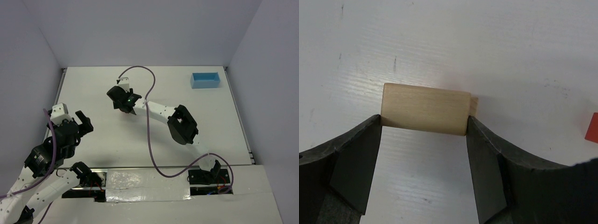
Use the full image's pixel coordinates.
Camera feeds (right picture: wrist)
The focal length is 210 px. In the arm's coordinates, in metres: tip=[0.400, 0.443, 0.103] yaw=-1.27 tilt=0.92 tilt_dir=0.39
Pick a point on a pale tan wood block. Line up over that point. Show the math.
Pale tan wood block: at (426, 109)
Where the gripper would land: (423, 121)
Offset right in the image: about 0.004 m
Offset up in the image: about 0.008 m
Image right, in the arm's axes = (cos(yaw), sin(yaw)) = (cos(-1.27), sin(-1.27)) = (0.296, -0.955)
Image up, in the arm's axes = (-sin(yaw), cos(yaw)) = (0.955, 0.296)
Move = offset right * image right + offset up * image up = 0.004 * (0.296, -0.955) + 0.008 * (0.955, 0.296) = (0.009, -0.001) m
Target = tip + move = (0.400, 0.443) + (0.009, -0.001) = (0.409, 0.442) m
Distance to move = sqrt(0.009^2 + (-0.001)^2) = 0.009 m
Already lined up (within 0.02 m)? 0.009 < 0.02, so yes
